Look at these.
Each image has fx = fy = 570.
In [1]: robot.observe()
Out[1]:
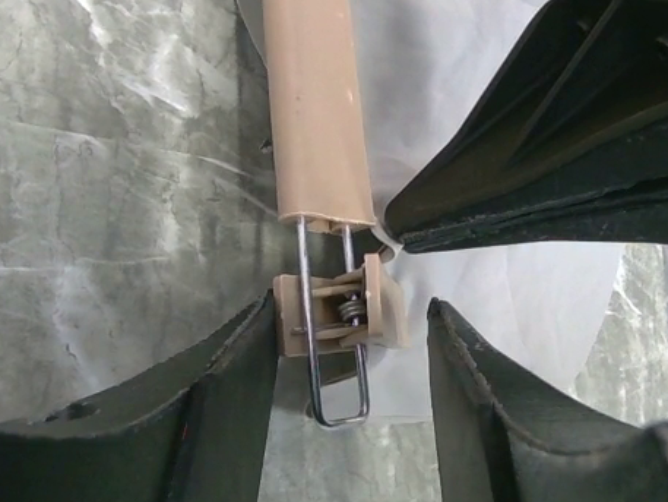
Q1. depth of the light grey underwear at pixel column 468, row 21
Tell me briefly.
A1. 9.8 inches from the camera.

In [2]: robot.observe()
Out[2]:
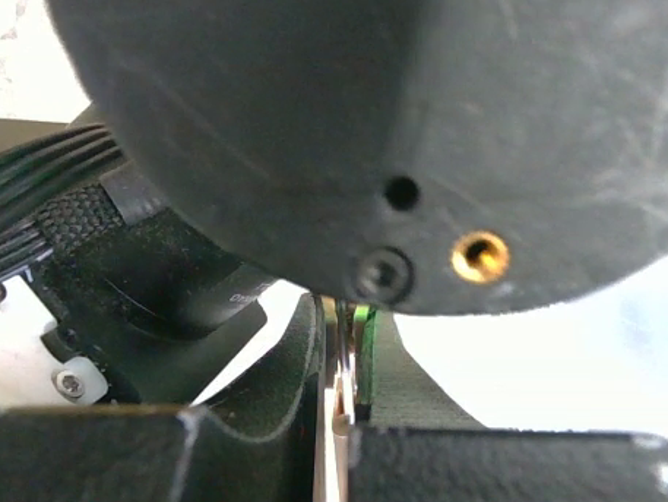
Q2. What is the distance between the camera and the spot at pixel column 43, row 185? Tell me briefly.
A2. Approximately 4.8 inches.

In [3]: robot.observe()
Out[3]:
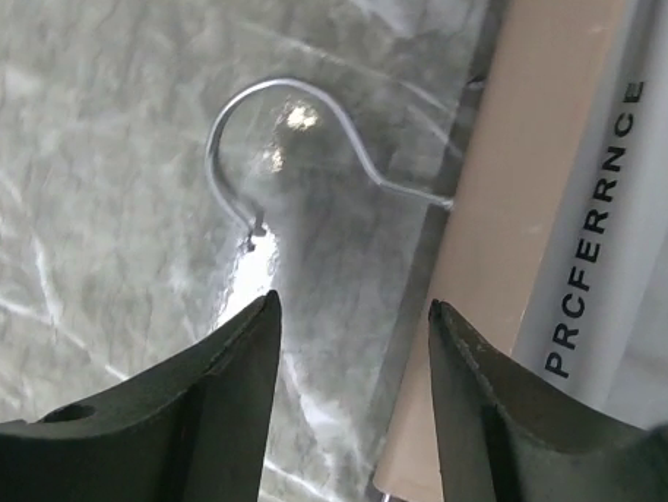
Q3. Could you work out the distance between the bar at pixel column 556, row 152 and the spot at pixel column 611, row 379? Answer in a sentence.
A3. That's roughly 3.5 inches.

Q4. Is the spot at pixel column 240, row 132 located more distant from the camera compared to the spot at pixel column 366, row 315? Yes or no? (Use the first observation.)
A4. yes

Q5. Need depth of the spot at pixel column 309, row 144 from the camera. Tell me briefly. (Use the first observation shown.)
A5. Roughly 5.9 inches.

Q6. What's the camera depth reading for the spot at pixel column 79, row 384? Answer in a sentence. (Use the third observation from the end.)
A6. The spot at pixel column 79, row 384 sits about 5.9 inches away.

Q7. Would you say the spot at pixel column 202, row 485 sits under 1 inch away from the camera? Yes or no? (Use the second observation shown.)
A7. no

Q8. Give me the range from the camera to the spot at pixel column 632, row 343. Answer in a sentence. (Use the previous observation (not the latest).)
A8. It's 20.9 inches away.

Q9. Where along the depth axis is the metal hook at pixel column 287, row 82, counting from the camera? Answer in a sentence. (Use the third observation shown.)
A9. I'd say 6.7 inches.

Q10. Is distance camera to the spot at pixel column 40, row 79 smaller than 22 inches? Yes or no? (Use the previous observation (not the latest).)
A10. yes

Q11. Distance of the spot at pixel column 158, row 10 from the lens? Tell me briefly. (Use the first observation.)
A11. Approximately 6.8 inches.

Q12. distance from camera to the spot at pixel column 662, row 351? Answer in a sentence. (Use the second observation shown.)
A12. The camera is 22.6 inches from the spot at pixel column 662, row 351.

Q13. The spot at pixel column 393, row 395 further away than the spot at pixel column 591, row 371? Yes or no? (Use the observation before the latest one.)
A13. no

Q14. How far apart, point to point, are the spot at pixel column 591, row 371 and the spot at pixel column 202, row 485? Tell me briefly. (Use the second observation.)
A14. Approximately 19.5 inches.

